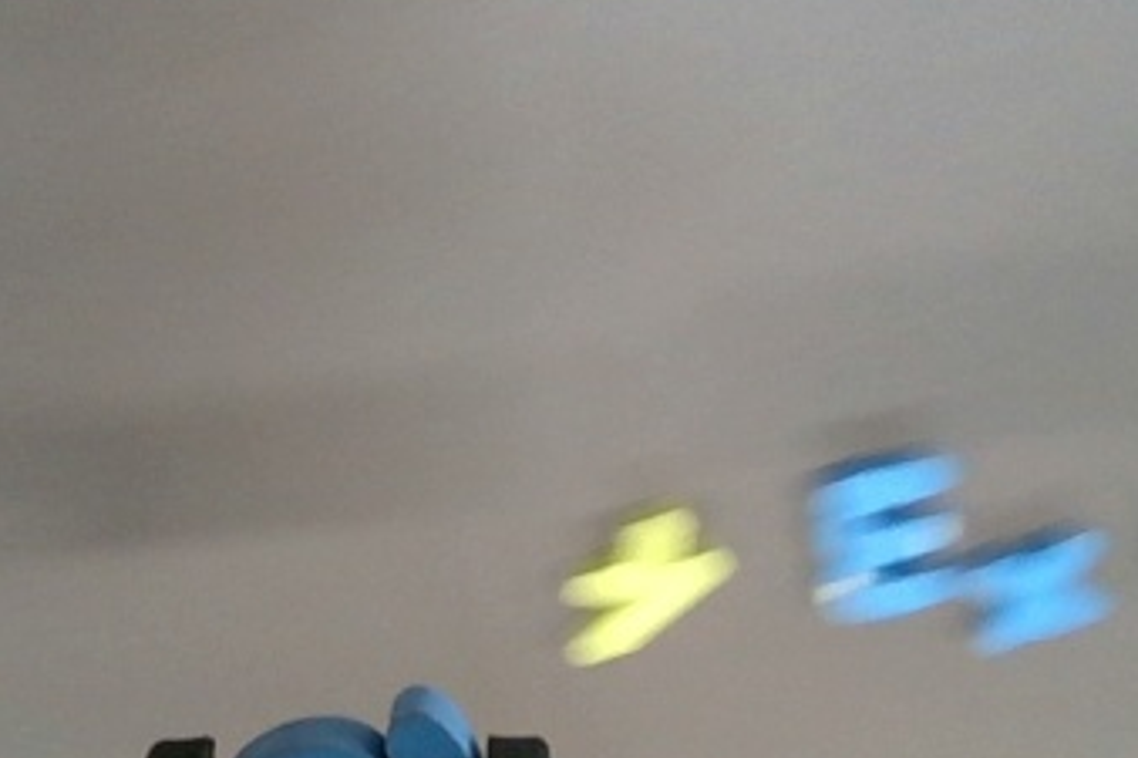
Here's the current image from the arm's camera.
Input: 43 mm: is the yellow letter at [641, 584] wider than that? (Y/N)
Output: N
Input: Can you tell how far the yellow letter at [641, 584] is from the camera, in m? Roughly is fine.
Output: about 0.28 m
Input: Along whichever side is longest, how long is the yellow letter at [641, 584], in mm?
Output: about 40 mm
